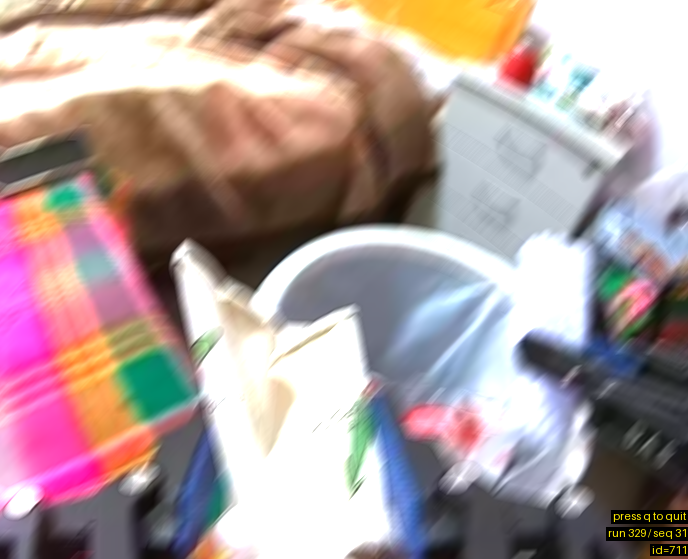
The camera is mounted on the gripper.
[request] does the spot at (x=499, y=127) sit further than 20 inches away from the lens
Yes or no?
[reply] yes
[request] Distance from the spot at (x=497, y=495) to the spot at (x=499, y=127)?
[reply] 31.2 inches
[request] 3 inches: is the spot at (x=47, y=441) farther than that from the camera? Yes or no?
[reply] yes
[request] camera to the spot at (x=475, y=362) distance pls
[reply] 12.9 inches
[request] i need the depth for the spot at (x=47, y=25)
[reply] 33.8 inches
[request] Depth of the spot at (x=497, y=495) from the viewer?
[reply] 2.7 inches
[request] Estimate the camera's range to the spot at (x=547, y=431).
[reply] 7.3 inches
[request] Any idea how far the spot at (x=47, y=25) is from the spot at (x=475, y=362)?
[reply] 60.1 inches
